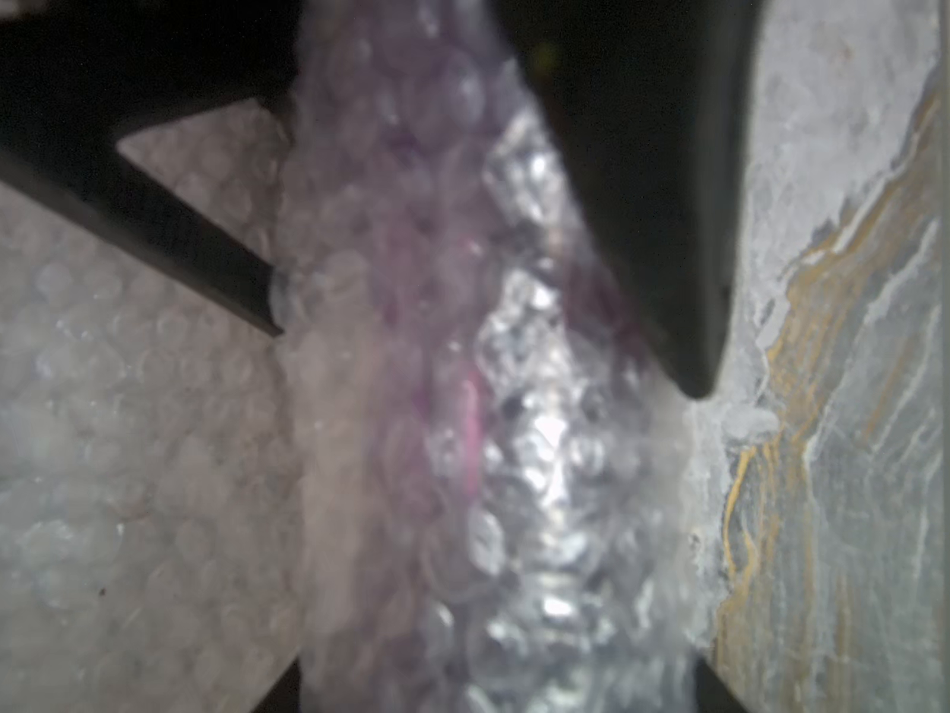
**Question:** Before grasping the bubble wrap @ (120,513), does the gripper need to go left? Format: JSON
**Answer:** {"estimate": true}

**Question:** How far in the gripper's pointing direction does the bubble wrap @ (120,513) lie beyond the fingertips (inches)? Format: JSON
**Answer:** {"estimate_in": 0.3}

